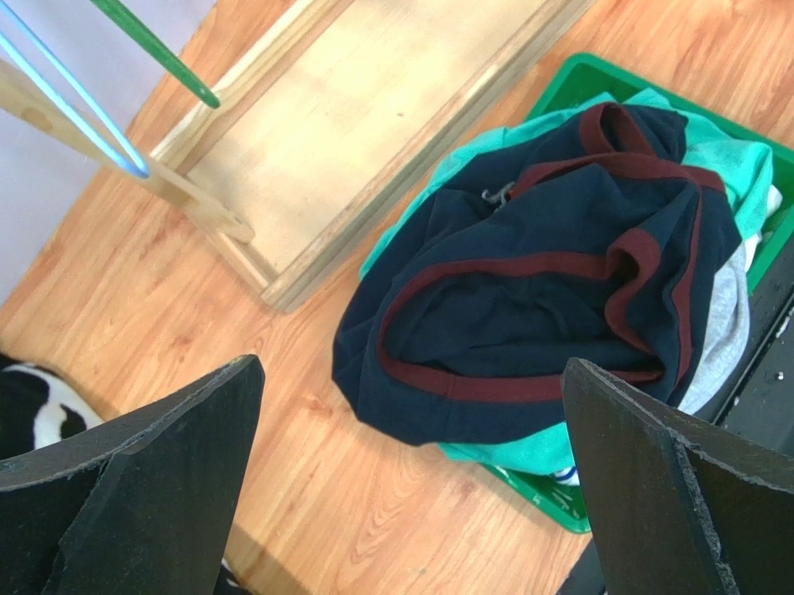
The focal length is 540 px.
Question: Which one is closer up, the dark garment at (541, 279) or the wooden tray at (368, 79)?
[A] the wooden tray
[B] the dark garment
Answer: [B]

Question: What's your best estimate of how long the dark garment at (541, 279) is?
[A] 30.2 cm
[B] 90.0 cm
[C] 52.1 cm
[D] 17.5 cm
Answer: [A]

Question: Would a 9 cm slot accommodate the dark garment at (541, 279) widthwise?
[A] No
[B] Yes
Answer: [A]

